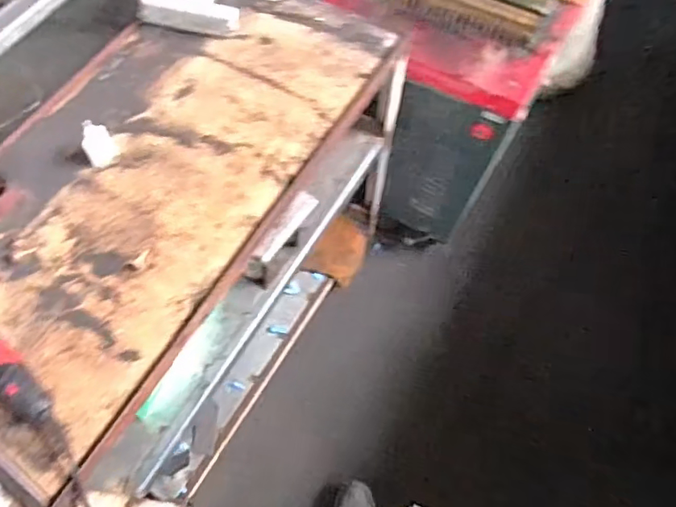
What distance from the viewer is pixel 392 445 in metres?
1.662

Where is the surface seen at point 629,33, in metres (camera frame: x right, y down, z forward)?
(1.150, -0.898, 2.285)

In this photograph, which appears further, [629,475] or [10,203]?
[629,475]

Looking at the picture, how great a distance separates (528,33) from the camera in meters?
1.096

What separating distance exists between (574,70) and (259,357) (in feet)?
4.771

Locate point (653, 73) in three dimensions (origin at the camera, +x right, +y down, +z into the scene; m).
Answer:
(1.156, -0.684, 2.151)

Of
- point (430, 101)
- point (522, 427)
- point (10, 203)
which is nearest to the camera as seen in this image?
point (10, 203)

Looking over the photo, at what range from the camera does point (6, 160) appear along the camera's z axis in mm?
819

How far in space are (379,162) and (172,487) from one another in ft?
3.170

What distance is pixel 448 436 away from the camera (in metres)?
1.703

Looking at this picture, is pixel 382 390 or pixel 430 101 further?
pixel 382 390

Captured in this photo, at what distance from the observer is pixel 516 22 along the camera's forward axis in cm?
110.7

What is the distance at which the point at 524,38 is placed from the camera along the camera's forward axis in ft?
3.591

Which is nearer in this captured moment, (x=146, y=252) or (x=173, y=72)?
(x=146, y=252)

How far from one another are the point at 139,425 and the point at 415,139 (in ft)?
3.357

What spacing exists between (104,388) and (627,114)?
85.96 inches

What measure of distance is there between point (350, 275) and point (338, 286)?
0.169ft

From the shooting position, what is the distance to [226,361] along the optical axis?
996 mm

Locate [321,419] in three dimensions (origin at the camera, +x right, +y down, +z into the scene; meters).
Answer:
(-0.062, 0.486, 1.546)

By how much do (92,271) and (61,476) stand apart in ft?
0.966

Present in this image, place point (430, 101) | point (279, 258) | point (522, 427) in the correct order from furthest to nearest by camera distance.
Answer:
1. point (522, 427)
2. point (430, 101)
3. point (279, 258)

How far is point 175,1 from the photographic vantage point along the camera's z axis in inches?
37.26

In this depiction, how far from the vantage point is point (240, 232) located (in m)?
0.807
